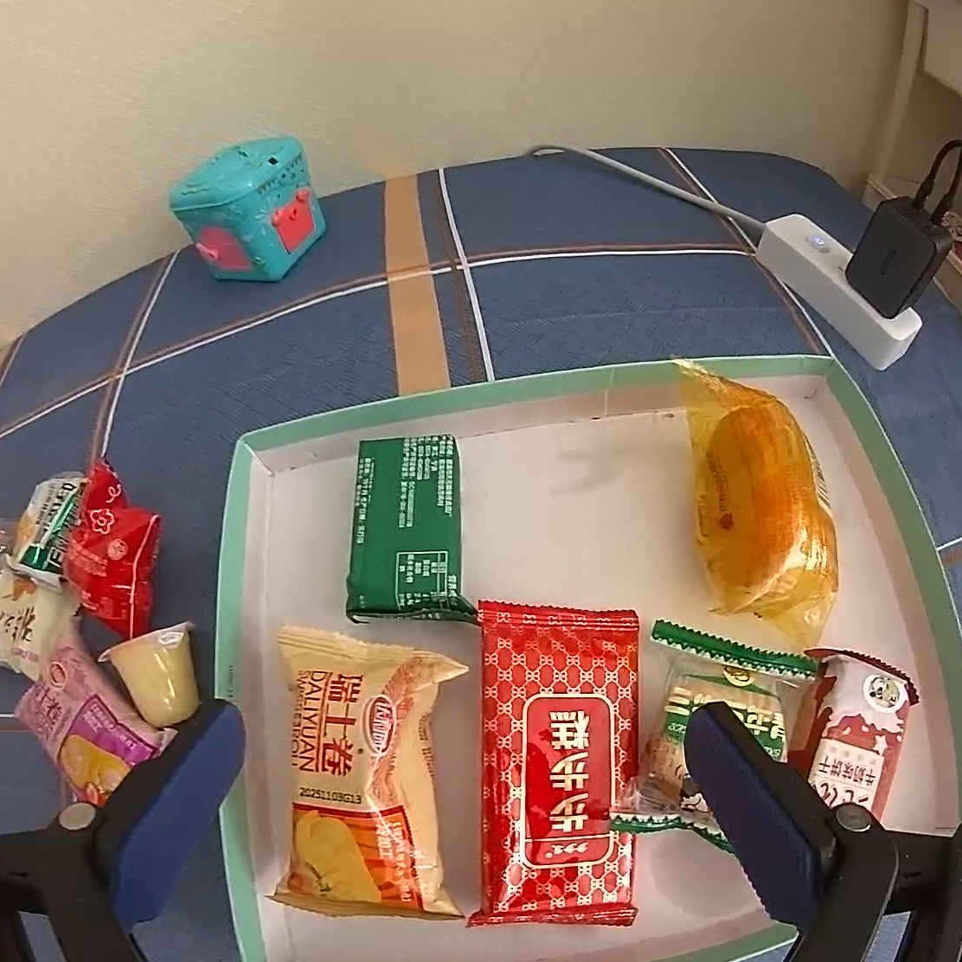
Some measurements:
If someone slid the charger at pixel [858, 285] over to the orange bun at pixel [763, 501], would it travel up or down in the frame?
down

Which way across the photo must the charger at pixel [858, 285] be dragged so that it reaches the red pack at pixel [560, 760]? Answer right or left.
left

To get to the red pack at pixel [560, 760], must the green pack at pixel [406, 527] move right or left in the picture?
right

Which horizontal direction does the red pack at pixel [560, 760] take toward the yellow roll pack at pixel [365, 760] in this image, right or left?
left

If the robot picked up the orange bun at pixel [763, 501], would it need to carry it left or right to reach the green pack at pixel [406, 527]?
left

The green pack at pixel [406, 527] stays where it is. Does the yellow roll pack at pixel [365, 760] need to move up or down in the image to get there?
up

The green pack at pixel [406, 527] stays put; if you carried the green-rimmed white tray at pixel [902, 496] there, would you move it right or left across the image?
left

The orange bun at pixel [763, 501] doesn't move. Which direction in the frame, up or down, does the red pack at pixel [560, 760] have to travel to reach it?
up

